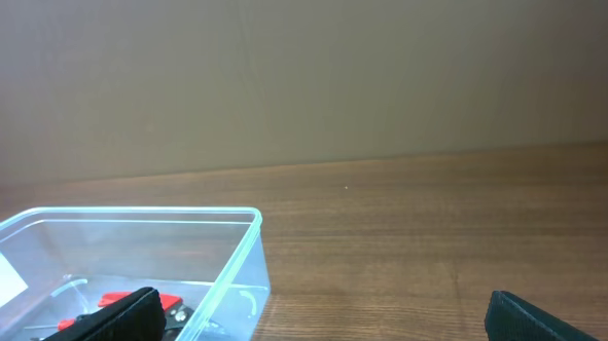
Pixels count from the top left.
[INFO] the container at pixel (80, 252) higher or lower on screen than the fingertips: higher
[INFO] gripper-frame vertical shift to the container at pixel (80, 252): down by 17.4 centimetres
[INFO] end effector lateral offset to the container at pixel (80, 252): left by 30.3 centimetres
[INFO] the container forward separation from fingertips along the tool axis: 26.0 centimetres
